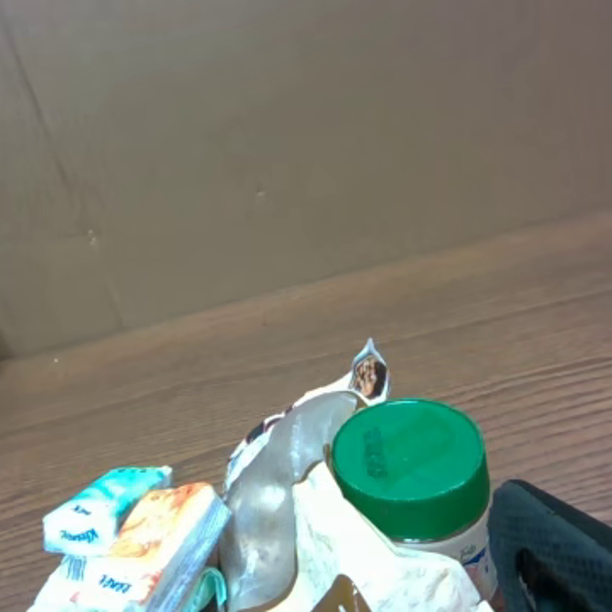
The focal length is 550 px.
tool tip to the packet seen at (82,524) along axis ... 6.2 in
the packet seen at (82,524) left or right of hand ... left
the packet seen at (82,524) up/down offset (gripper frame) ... down by 6.7 in
